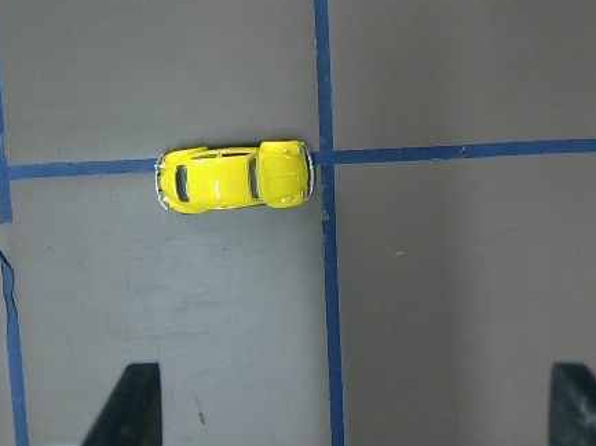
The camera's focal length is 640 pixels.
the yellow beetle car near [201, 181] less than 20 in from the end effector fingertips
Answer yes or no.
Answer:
Yes.
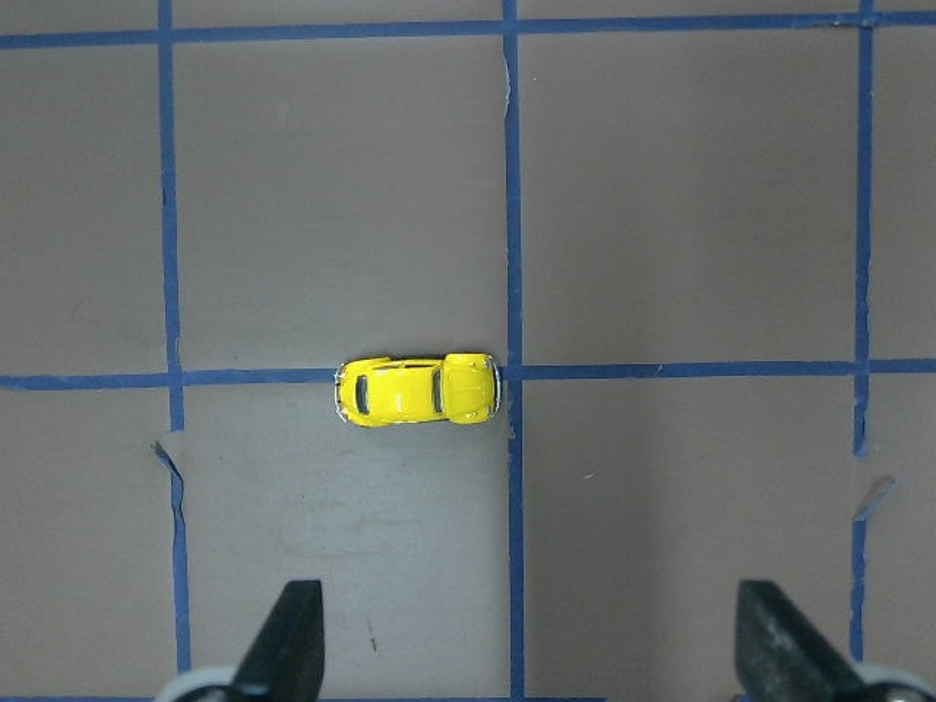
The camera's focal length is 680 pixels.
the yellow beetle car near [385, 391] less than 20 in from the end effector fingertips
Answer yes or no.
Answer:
Yes.
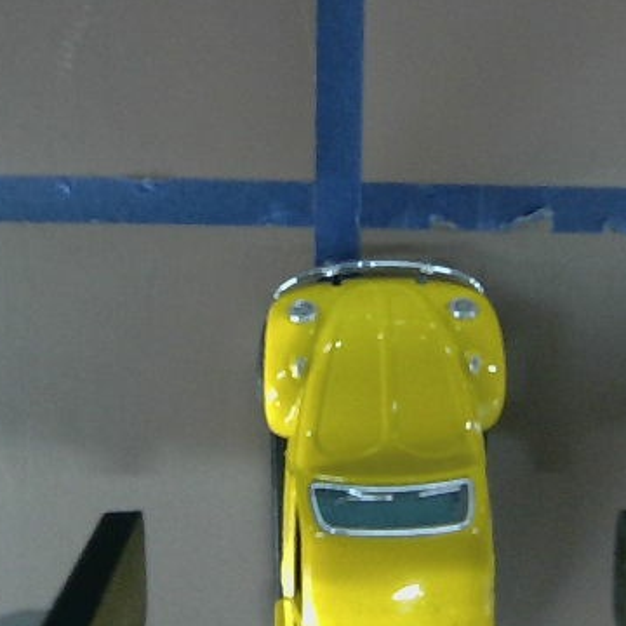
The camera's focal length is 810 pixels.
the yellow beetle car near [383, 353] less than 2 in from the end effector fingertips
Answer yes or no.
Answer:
Yes.
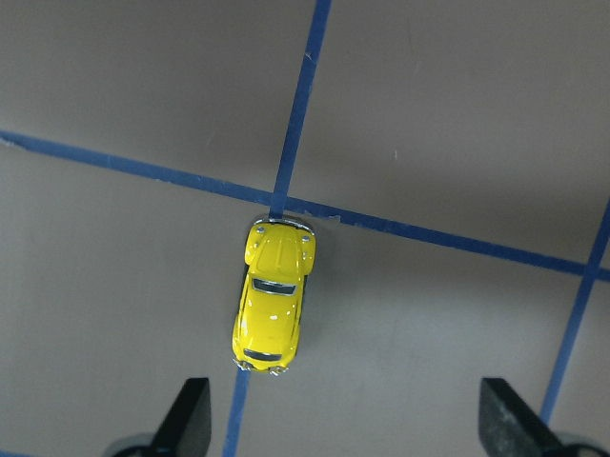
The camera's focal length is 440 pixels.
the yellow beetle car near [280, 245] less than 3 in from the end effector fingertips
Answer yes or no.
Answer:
No.
